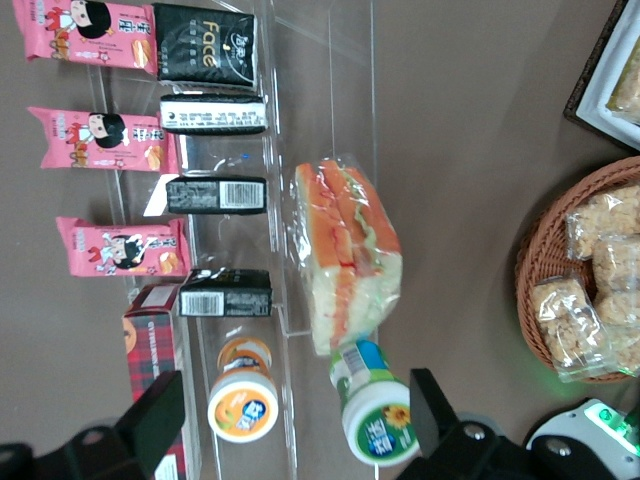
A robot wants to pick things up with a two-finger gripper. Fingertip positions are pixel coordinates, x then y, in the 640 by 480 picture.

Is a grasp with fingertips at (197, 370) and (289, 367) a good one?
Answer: Yes

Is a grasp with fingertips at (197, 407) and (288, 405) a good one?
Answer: Yes

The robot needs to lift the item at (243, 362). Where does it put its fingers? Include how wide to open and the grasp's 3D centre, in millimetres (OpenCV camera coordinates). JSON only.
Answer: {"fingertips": [[198, 389], [288, 390]], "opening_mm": 76, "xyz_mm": [-69, 128, 329]}

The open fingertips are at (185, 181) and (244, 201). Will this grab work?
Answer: No

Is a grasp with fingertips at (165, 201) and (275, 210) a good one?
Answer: No

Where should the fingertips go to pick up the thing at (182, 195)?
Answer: [[220, 159], [223, 221]]

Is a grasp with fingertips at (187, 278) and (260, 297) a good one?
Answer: No

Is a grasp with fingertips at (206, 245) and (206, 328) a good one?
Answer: Yes

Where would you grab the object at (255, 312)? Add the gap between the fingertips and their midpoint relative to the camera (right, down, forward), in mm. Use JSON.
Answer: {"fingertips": [[221, 248], [234, 325]], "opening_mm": 72, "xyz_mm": [-84, 41, 334]}

